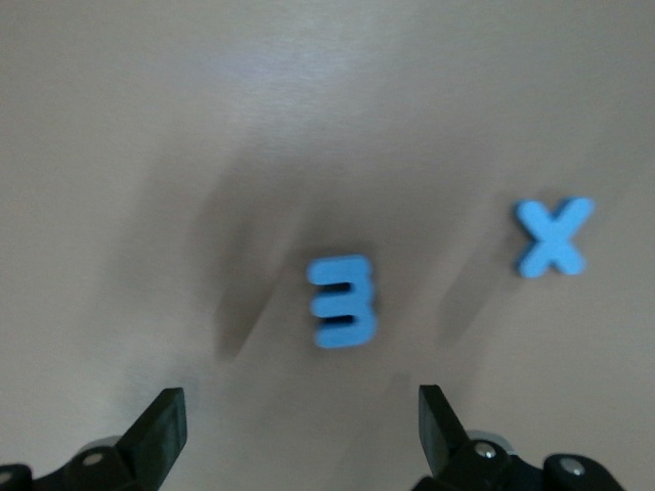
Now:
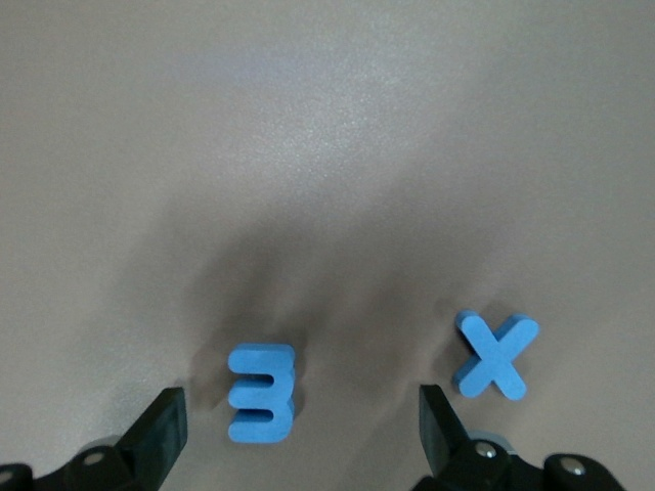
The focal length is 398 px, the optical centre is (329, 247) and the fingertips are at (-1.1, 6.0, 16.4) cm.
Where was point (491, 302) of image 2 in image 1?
[543, 187]
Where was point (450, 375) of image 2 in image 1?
[511, 261]
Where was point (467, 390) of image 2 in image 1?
[527, 271]
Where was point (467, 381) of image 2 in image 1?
[527, 263]
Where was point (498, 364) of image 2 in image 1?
[557, 244]
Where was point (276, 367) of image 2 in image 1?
[353, 275]
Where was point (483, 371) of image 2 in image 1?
[542, 252]
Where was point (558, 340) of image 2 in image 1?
[610, 214]
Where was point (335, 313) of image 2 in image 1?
[399, 218]
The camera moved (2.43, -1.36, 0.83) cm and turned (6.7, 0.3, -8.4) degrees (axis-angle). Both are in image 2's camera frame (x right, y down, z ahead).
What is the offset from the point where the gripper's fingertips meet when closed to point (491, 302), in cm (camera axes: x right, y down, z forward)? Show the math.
Same point in image 1: (543, 187)
Lens distortion: small
Without the rotation = (543, 187) rotated by (-6.7, -0.3, 8.4) degrees = (542, 265)
Parallax in x = 542 − 491 = 51 px
Pixels from centre = 542 − 329 = 213 px
Depth = (focal length × move right − pixels from centre × move ahead) ÷ parallax = (398 × 2.43 − 213 × 0.83) ÷ 51 = (967.14 − 176.79) ÷ 51 = 790.35 ÷ 51 = 15.5 cm
Right of the camera = (x − centre x) × depth ÷ focal length = (491 − 329) × 15.5 ÷ 398 = 6.3 cm
Down from the camera = (y − centre y) × depth ÷ focal length = (302 − 247) × 15.5 ÷ 398 = 2.1 cm
From the fingertips = (right, down, depth) − fingertips = (6.3, 2.1, 15.5) − (-1.1, 6.0, 16.4) = (7.4, -3.9, -0.9) cm
Would closing now pinch that exact spot? no
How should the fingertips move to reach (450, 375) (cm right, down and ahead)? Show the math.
Same point in image 1: (511, 261)
Lens distortion: small
Without the rotation = (511, 261) rotated by (-6.7, -0.3, 8.4) degrees = (504, 335)
Parallax in x = 504 − 450 = 54 px
Pixels from centre = 504 − 329 = 175 px
Depth = (focal length × move right − pixels from centre × move ahead) ÷ parallax = (398 × 2.43 − 175 × 0.83) ÷ 54 = (967.14 − 145.25) ÷ 54 = 821.89 ÷ 54 = 15.2 cm
Right of the camera = (x − centre x) × depth ÷ focal length = (450 − 329) × 15.2 ÷ 398 = 4.6 cm
Down from the camera = (y − centre y) × depth ÷ focal length = (375 − 247) × 15.2 ÷ 398 = 4.9 cm
From the fingertips = (right, down, depth) − fingertips = (4.6, 4.9, 15.2) − (-1.1, 6.0, 16.4) = (5.7, -1.1, -1.2) cm
Would closing now pinch that exact spot? no
